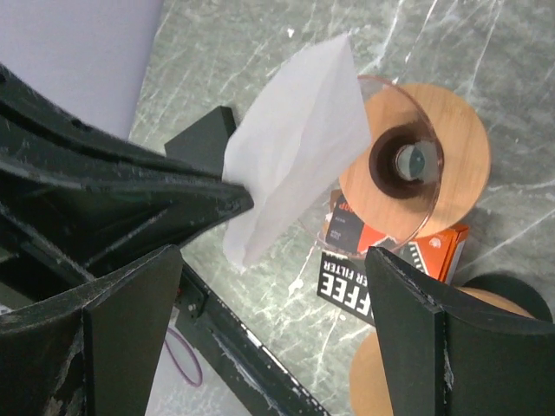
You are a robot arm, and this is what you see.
Operator: is the point at 507,264 more distant from the lens than the point at 223,343
Robot: no
Operator: What distance separates the point at 185,87 from the camera?
Robot: about 682 millimeters
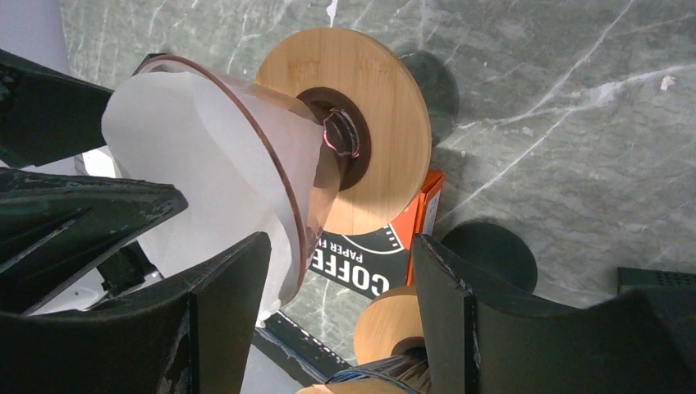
Operator: is the point at 29,151 more distant from the lens than the point at 622,121
Robot: no
Operator: What distance separates the point at 377,239 from the camera?
Robot: about 321 millimeters
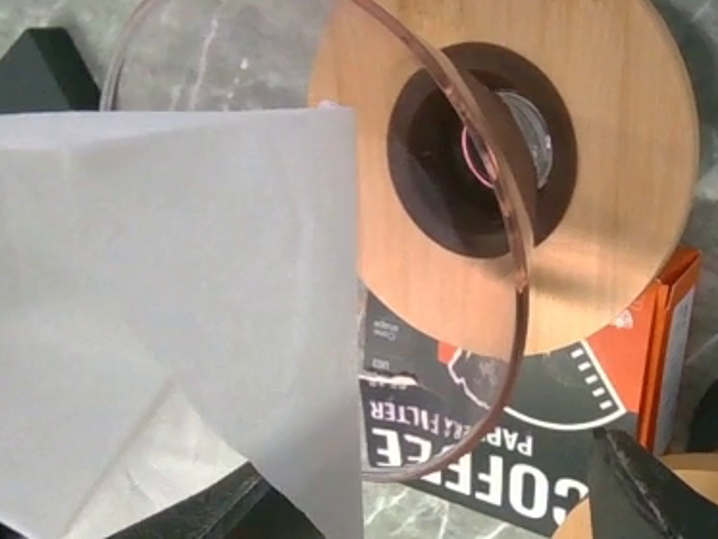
Operator: is the point at 690,128 more distant from the lens than the point at 81,462
Robot: yes
Operator: What distance separates the point at 609,526 from the camera?
Robot: about 115 millimeters
